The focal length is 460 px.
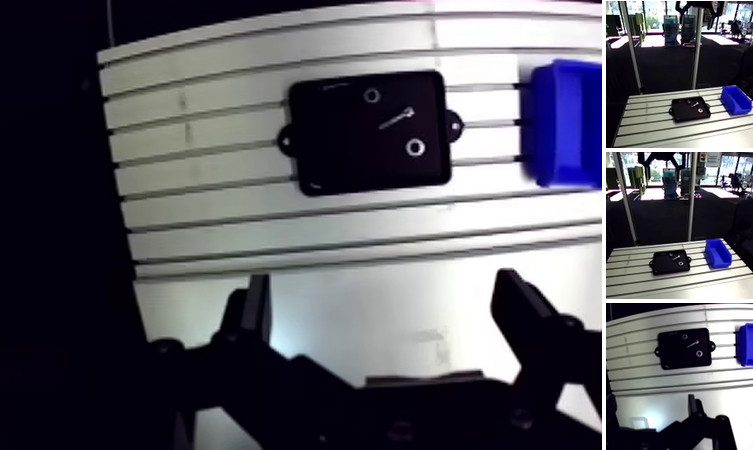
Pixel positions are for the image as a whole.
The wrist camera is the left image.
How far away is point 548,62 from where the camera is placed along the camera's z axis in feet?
1.776

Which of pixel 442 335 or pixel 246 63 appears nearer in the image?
pixel 246 63

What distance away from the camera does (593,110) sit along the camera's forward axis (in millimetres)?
527

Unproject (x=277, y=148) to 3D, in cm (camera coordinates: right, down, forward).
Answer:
(-3.0, -10.1, 60.7)

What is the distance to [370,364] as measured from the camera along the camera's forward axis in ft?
2.169

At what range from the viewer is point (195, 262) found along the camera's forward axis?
66.3 centimetres

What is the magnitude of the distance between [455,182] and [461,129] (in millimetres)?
73

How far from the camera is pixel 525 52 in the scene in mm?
544

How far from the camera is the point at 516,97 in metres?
0.558

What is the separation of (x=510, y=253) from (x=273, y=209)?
0.343m

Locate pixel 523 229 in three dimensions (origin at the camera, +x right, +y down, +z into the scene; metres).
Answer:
(0.316, 0.007, 0.603)

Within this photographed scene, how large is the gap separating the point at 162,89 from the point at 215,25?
11.6cm

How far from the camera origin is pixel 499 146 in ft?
1.892

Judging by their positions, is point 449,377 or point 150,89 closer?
point 150,89

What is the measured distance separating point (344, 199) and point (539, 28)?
370 mm

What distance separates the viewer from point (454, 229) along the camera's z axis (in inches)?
24.05
